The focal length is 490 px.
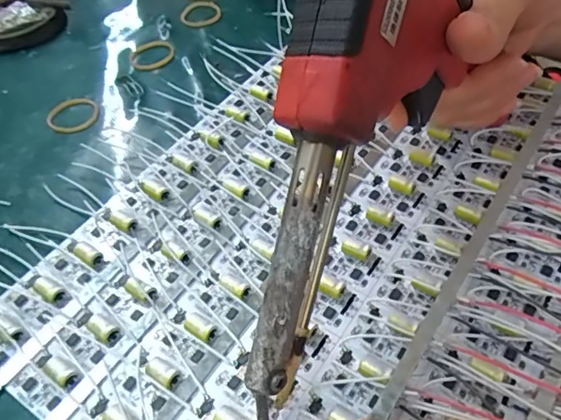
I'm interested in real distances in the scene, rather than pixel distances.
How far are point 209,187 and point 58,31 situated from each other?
0.219m

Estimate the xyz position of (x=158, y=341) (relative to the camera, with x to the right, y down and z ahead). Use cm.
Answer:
(-5.1, 5.6, 20.9)

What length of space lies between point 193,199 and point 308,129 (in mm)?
117

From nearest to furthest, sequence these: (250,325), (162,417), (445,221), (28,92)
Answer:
(162,417) → (250,325) → (445,221) → (28,92)

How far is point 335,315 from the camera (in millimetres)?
207

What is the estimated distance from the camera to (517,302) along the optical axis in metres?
0.201

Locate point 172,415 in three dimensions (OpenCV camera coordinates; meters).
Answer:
(-0.041, 0.079, 0.187)

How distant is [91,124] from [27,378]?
16.2 cm

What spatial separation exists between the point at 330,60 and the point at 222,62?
0.660ft

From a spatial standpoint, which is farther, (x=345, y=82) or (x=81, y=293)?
(x=81, y=293)

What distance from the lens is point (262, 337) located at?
16.1 cm

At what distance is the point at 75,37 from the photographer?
0.382 metres

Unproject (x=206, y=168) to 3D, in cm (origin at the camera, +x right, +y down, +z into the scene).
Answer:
(-3.9, -2.2, 26.5)

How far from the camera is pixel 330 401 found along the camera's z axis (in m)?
0.185

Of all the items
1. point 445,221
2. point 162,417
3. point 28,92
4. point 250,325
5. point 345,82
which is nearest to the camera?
point 345,82

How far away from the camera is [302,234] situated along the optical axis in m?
0.158

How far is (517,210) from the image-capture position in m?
0.227

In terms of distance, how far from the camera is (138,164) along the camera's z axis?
27.5 centimetres

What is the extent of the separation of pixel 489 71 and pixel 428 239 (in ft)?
0.255

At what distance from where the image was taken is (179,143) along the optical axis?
0.282 meters

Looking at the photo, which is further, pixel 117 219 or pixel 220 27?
pixel 220 27

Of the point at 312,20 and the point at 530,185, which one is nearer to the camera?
the point at 312,20
